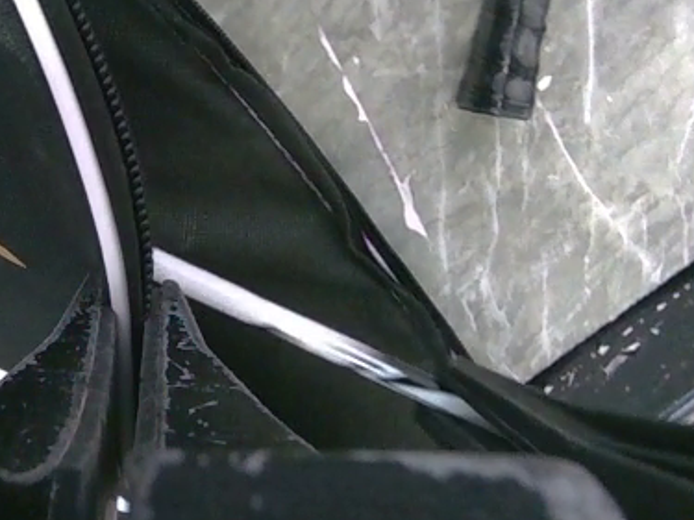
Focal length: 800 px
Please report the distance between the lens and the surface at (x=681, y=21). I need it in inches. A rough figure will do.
About 16 in.
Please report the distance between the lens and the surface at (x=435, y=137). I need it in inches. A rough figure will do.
About 15 in.
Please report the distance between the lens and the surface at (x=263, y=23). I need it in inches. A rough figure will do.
About 13 in.
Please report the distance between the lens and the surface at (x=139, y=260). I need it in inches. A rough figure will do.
About 5 in.
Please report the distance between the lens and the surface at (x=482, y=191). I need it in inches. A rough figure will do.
About 15 in.
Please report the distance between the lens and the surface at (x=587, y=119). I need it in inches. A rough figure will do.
About 16 in.
